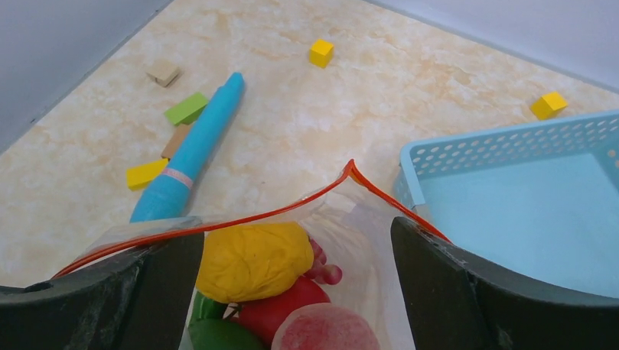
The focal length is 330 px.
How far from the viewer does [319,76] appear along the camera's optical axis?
472mm

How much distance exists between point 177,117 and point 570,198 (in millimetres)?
487

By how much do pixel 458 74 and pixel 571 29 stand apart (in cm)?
16.0

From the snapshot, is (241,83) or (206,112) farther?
(241,83)

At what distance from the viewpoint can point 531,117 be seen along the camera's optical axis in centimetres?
44.9

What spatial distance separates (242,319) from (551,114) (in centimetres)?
45.4

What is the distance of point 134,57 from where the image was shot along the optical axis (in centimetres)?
47.9

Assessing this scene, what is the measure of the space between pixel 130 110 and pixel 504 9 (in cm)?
54.6

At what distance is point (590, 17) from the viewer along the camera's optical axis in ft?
1.442

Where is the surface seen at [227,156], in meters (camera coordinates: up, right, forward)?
(0.023, -0.102, 0.409)

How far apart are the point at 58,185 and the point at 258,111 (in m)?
0.255

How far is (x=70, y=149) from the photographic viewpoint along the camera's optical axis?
40.7 cm

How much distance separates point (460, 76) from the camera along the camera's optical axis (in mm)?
480

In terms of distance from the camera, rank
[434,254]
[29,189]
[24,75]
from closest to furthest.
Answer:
[434,254] → [29,189] → [24,75]

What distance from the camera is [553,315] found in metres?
0.054

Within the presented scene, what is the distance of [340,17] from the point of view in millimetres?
528

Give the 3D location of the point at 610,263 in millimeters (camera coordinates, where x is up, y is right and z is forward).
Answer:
(-96, 327, 357)

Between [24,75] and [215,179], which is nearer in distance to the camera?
[215,179]

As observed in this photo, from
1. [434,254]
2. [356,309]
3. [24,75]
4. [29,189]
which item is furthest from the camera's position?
[24,75]

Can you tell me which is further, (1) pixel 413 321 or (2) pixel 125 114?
(2) pixel 125 114

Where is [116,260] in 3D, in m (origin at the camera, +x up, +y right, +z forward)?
(-0.024, -0.055, 0.092)

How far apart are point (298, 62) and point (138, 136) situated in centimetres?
24.0

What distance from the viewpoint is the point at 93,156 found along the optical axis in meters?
0.404
